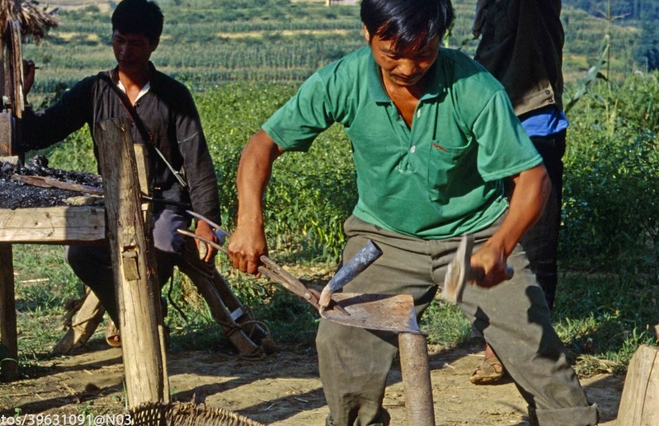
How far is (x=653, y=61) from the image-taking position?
44414 mm

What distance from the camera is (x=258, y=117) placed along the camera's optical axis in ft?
46.3

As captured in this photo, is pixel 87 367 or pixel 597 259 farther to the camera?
pixel 597 259

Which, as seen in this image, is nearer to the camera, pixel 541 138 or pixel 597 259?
pixel 541 138

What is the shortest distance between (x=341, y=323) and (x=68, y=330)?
2875mm

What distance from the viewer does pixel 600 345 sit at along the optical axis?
221 inches

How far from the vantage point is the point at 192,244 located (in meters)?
5.10

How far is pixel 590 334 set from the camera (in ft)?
18.9

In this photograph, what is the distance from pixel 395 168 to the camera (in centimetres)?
328

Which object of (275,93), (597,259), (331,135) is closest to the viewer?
(597,259)

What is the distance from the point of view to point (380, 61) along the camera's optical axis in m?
3.09

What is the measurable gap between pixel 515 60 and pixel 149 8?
1667mm

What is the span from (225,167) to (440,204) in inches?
217

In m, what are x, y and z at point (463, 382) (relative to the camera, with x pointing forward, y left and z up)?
(5.11, -0.65, -0.83)

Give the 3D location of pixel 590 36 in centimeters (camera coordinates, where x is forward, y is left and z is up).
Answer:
(5260, -1315, 890)

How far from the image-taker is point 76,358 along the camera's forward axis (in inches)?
213

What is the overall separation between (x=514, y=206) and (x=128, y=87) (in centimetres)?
242

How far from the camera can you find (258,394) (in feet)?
16.2

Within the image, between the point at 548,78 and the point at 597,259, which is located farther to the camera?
the point at 597,259

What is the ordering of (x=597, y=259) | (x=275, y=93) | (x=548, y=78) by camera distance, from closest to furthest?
1. (x=548, y=78)
2. (x=597, y=259)
3. (x=275, y=93)

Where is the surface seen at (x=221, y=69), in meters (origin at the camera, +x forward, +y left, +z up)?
(49.14, 5.16, 6.86)

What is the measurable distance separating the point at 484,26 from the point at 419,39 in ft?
6.02

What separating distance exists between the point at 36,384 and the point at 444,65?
2779 millimetres
